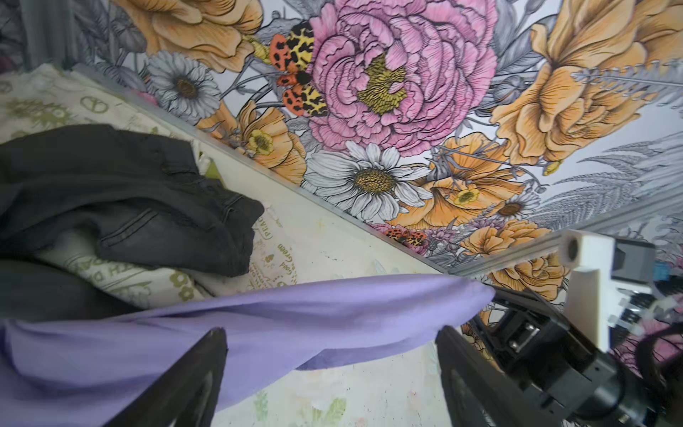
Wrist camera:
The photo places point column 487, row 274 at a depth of 865 millimetres.
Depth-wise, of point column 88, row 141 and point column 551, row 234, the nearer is point column 88, row 141.
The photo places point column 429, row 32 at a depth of 382 millimetres.
